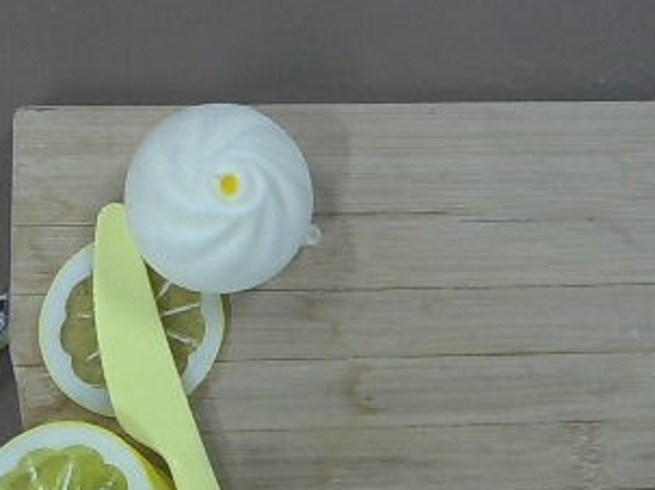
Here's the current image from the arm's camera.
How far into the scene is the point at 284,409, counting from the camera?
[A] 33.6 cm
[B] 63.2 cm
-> A
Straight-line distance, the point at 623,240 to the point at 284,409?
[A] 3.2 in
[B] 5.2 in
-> B
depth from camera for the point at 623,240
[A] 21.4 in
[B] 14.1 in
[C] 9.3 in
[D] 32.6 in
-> B
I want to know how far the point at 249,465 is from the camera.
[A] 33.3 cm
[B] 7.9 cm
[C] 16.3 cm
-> A
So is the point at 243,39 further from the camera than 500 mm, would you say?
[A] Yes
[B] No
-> B
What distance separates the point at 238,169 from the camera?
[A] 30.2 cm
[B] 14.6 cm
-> A
